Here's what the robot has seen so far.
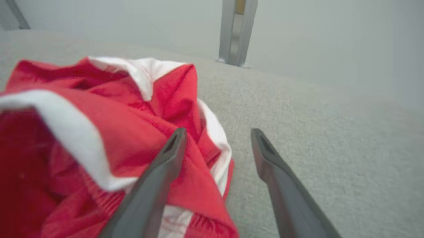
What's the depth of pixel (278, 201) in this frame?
2.7 inches

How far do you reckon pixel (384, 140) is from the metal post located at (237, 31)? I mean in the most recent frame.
18.1 inches

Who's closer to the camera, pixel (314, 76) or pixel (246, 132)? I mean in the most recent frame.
pixel (246, 132)

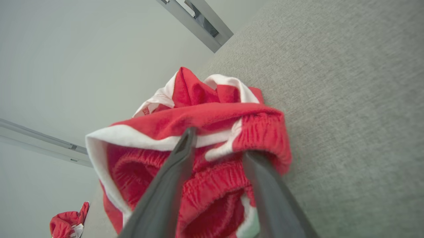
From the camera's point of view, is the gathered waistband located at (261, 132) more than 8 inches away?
no

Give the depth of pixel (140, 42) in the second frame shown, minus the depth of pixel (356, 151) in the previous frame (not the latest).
16.2 inches

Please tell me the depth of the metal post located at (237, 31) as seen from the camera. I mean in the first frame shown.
19.8 inches

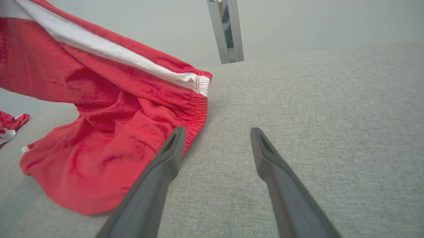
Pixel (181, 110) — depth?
8.4 inches

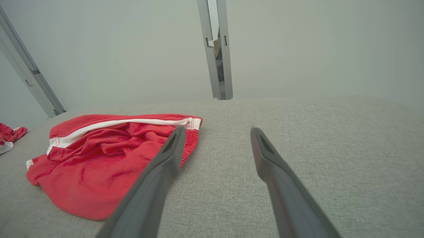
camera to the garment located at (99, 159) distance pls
11.4 inches

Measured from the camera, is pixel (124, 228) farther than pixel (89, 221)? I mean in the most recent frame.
no

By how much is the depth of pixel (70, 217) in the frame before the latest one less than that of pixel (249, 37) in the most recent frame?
17.5 inches

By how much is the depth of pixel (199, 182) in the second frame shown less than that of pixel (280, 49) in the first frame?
15.3 inches

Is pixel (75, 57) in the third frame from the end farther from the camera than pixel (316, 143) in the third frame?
yes

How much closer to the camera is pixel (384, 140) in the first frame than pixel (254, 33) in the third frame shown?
16.4 inches

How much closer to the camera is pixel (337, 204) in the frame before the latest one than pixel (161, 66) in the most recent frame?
24.3 inches

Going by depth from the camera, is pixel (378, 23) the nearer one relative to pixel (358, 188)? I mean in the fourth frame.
no

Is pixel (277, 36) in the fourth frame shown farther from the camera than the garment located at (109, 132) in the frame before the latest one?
yes

